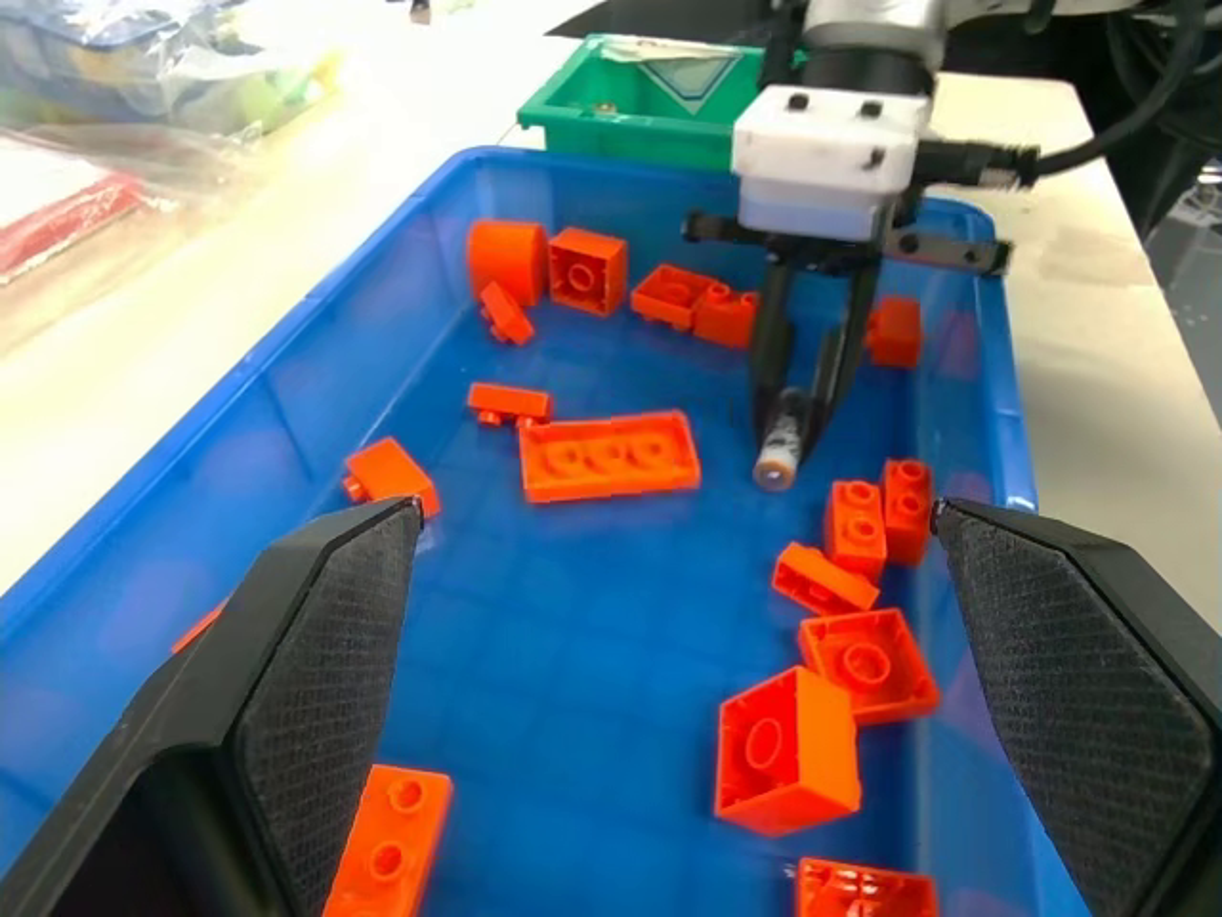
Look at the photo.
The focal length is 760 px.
Query: How far does the camera sit from the long orange block at (638, 453)?
Result: roughly 10.6 inches
Query: How long is the long orange block at (638, 453) please?
Result: roughly 2.4 inches
